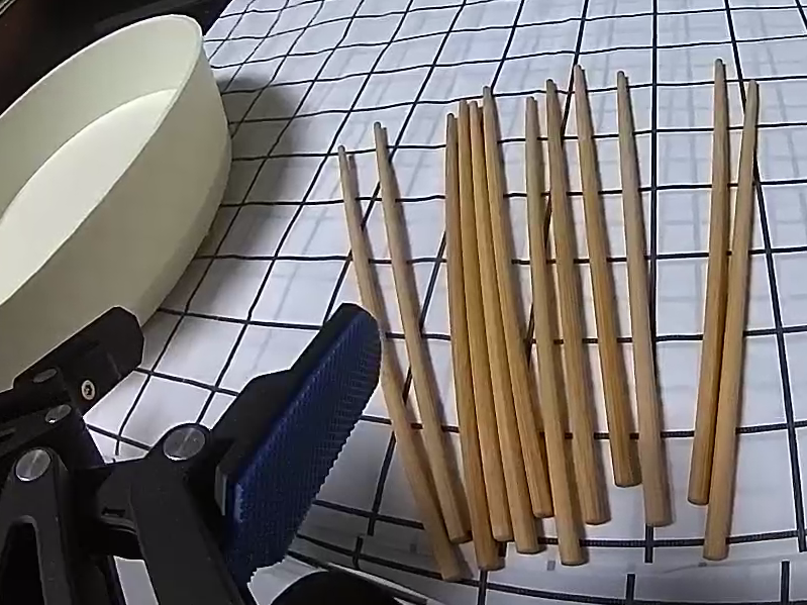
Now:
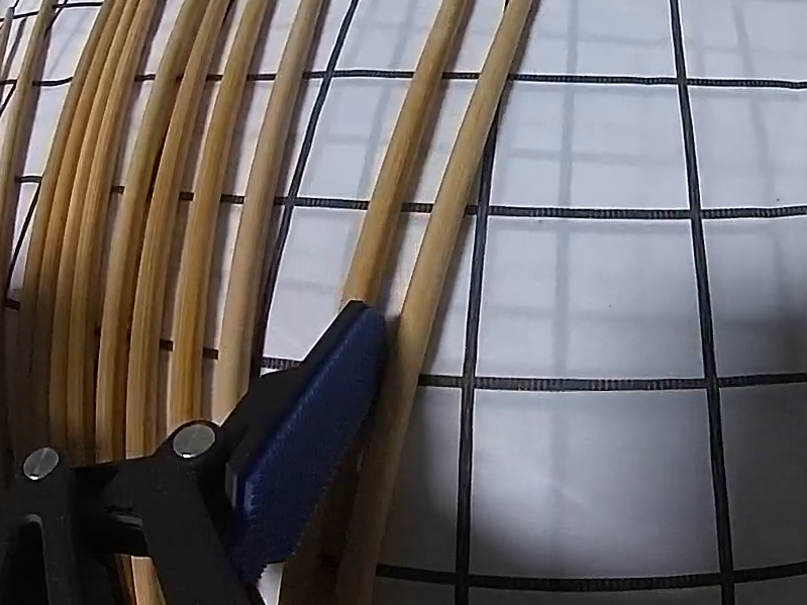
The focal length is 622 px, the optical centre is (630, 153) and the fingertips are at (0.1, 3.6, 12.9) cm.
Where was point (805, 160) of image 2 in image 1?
out of view
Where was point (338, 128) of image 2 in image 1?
[670, 217]
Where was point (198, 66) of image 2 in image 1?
[561, 187]
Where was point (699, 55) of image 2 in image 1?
out of view
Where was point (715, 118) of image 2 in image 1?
out of view
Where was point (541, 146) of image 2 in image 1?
[792, 217]
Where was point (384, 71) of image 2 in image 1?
[690, 185]
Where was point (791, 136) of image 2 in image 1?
out of view
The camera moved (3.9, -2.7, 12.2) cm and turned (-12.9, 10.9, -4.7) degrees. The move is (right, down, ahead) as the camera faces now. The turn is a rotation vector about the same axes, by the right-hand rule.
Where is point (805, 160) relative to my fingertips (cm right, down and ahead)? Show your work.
Match in image 1: out of view, so can't triangulate
Depth: about 14.6 cm
Right of the camera = (x - centre x) * depth / focal length = (805 - 630) * 14.6 / 622 = 4.1 cm
Down from the camera = (y - centre y) * depth / focal length = (160 - 153) * 14.6 / 622 = 0.2 cm
Offset = (right, down, depth) - fingertips = (4.1, 0.2, 14.6) - (0.1, 3.6, 12.9) = (4.0, -3.4, 1.7) cm
Would closing now pinch that exact spot? no
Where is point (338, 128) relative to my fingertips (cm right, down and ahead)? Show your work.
Match in image 1: (670, 217)
Lens distortion: too large to triangulate
Depth: about 14.1 cm
Right of the camera: about -7.2 cm
Down from the camera: about -0.6 cm
Offset = (right, down, depth) - fingertips = (-7.2, -0.6, 14.1) - (0.1, 3.6, 12.9) = (-7.3, -4.2, 1.2) cm
Would closing now pinch that exact spot? no
